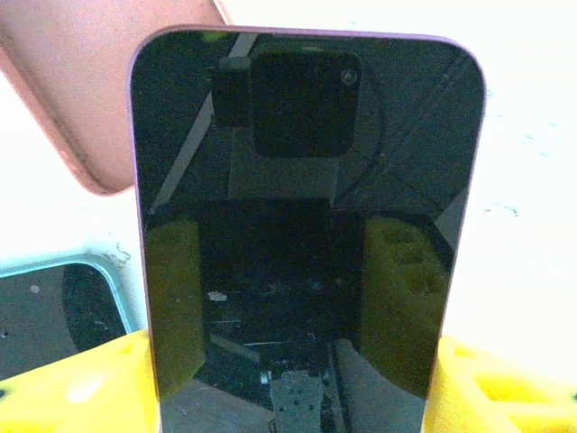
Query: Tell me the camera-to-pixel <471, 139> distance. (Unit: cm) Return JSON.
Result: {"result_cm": 7.3}
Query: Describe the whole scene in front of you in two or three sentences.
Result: A phone-like slab with a glossy dark face and a thin purple rim sits between my two yellow gripper fingers, and its face mirrors my gripper and camera. Beneath it is a bright white surface with a few faint marks. To the left are a pinkish item with rounded corners and a dark-faced item with a light blue edge, both only partly in view.
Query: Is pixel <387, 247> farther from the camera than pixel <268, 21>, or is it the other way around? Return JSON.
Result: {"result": "pixel <268, 21>"}
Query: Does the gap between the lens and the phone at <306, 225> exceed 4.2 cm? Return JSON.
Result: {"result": true}
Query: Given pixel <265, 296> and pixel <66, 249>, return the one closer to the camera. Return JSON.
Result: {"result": "pixel <265, 296>"}
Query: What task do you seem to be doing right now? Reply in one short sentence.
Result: I seem to be picking up or putting down a phone among other phone-like items.
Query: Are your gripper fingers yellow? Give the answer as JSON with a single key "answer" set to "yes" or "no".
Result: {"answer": "yes"}
